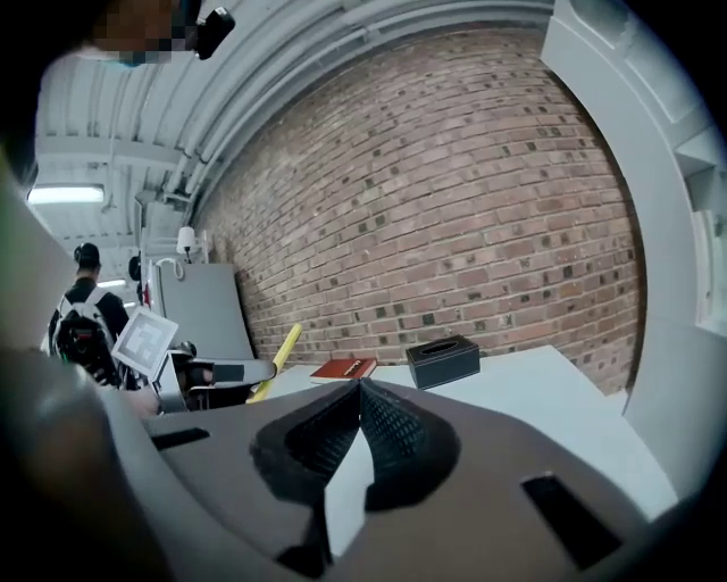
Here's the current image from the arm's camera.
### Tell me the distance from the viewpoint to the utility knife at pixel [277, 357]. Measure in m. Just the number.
0.215

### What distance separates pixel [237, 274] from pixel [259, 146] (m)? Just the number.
0.943

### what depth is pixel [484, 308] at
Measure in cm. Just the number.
50.9

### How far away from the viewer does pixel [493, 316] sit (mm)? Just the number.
498

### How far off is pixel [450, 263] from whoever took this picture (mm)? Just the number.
541

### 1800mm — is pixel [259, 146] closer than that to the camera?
Yes

